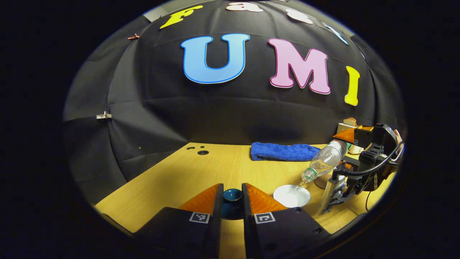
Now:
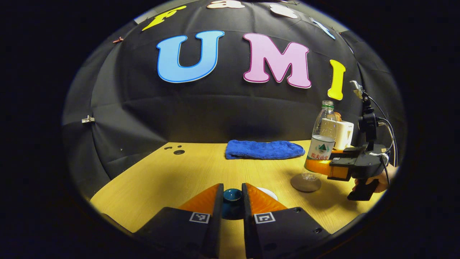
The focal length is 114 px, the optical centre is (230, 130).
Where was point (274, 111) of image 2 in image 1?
[297, 116]
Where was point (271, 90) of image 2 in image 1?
[295, 95]
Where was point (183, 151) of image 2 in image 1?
[207, 151]
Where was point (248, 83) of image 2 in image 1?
[274, 87]
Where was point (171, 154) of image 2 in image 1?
[194, 155]
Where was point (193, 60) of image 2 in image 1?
[221, 62]
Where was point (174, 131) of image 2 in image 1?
[196, 131]
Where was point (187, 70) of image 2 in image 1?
[215, 71]
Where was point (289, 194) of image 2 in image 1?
[313, 193]
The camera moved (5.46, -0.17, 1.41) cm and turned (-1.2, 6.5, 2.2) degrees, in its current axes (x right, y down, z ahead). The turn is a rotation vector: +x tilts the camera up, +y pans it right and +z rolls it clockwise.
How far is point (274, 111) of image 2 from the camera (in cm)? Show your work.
Same point in image 1: (297, 116)
Lens distortion: too large to triangulate
Depth by eye: about 47.4 cm
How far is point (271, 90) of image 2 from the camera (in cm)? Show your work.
Same point in image 1: (295, 95)
Lens distortion: too large to triangulate
Depth by eye: about 43.1 cm
